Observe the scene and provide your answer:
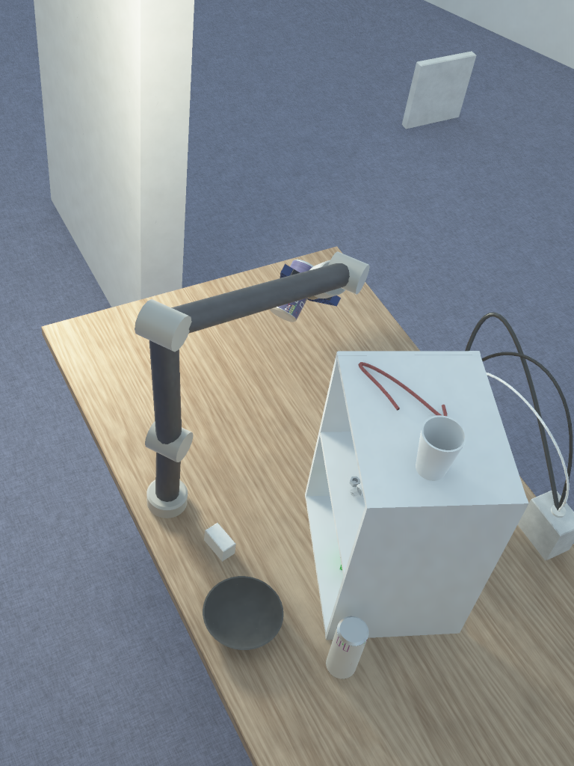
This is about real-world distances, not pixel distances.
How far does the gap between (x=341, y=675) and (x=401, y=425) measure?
465 mm

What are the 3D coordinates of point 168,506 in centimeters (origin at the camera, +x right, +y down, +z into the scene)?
(-22.3, 23.1, 180.8)

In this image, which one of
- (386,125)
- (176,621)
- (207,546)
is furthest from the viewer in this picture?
(386,125)

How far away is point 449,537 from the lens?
4.854 feet

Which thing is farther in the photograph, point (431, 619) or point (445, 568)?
point (431, 619)

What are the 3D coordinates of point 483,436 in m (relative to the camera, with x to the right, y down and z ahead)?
(0.308, 0.084, 1.506)

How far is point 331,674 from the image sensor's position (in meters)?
1.656

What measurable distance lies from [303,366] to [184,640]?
0.872 meters

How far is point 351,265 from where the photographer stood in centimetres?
174.9

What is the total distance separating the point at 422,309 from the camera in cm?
347.0

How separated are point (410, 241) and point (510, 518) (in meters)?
2.385

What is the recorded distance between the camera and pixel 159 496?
1.808 meters

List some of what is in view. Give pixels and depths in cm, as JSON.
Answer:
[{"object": "block", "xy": [220, 541], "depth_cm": 176.8}, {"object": "can", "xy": [347, 647], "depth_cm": 156.7}]

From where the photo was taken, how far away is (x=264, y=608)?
1718mm

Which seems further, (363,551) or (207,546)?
(207,546)

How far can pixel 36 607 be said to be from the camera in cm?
254.4

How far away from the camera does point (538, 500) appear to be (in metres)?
1.842

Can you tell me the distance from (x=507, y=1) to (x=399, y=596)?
3.957 m
